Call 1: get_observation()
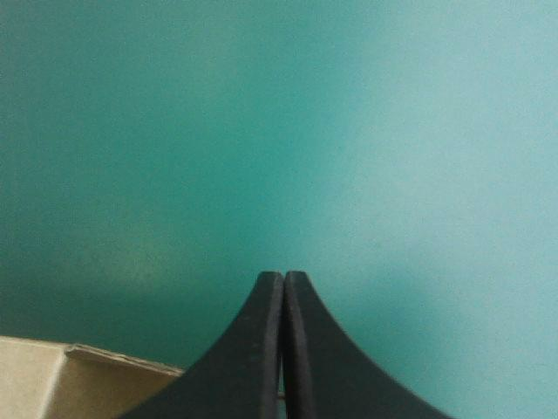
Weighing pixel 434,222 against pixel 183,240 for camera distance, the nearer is pixel 434,222.
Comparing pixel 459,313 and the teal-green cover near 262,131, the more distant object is the teal-green cover near 262,131.
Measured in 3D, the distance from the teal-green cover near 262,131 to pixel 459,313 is 18 centimetres.
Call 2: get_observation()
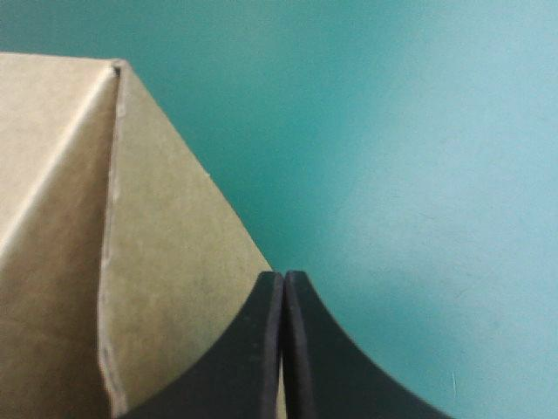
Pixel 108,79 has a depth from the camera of 12 centimetres.
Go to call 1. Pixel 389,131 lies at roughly 29 centimetres from the camera.
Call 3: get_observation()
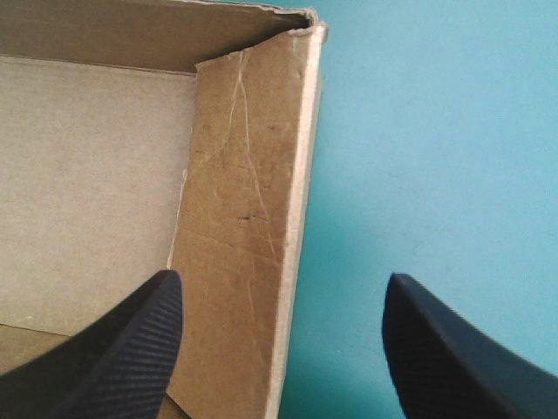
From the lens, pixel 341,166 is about 27 centimetres away.
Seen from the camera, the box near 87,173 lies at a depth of 26 centimetres.
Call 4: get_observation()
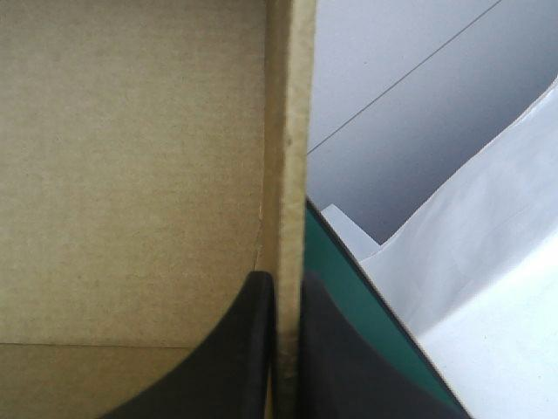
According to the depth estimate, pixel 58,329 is 19 centimetres from the camera.
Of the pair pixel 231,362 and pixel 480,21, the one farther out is pixel 480,21.
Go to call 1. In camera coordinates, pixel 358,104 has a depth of 30 centimetres.
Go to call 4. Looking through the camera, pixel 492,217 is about 36 centimetres away.
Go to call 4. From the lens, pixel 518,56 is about 55 centimetres away.
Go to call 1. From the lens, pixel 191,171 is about 33 centimetres away.
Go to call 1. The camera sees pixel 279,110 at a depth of 32 centimetres.
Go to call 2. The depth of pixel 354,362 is 8 centimetres.
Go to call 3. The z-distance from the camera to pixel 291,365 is 27 centimetres.
